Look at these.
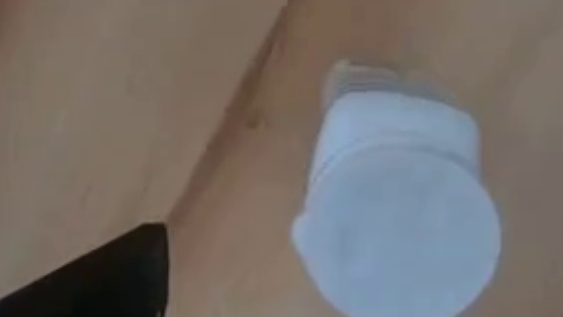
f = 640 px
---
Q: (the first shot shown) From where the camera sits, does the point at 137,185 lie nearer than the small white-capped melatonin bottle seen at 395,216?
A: No
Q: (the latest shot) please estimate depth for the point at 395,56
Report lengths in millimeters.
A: The point at 395,56 sits 197 mm from the camera.
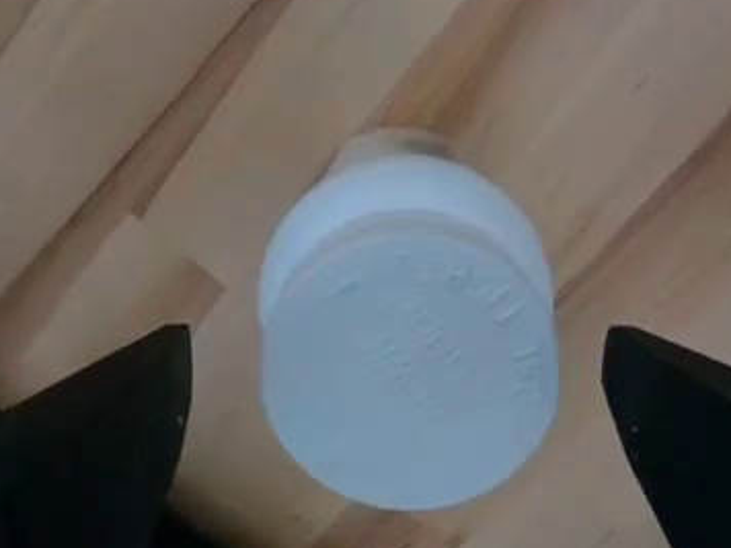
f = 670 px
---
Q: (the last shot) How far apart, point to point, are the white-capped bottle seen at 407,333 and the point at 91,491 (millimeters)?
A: Between the white-capped bottle seen at 407,333 and the point at 91,491, the distance is 53 mm.
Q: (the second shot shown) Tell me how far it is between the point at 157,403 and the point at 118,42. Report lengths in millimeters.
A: Measured in 3D, the distance from the point at 157,403 to the point at 118,42 is 171 mm.
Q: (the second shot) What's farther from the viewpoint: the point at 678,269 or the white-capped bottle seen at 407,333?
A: In terms of distance to the camera, between the point at 678,269 and the white-capped bottle seen at 407,333 the larger belongs to the point at 678,269.
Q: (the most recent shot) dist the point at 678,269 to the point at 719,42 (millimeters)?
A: The Euclidean distance from the point at 678,269 to the point at 719,42 measures 78 mm.
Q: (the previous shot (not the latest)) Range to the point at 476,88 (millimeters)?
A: The point at 476,88 lies at roughly 198 mm from the camera.
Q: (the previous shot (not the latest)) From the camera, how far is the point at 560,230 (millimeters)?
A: The distance between the lens and the point at 560,230 is 212 mm.
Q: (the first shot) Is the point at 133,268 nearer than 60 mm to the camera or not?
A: No
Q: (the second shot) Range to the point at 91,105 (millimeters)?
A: The distance between the camera and the point at 91,105 comes out to 226 mm.
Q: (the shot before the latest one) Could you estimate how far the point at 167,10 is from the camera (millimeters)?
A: The z-distance from the camera to the point at 167,10 is 196 mm.
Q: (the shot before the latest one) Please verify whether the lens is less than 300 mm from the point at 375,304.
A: Yes
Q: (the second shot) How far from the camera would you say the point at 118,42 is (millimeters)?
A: The estimated depth of the point at 118,42 from the camera is 220 mm.
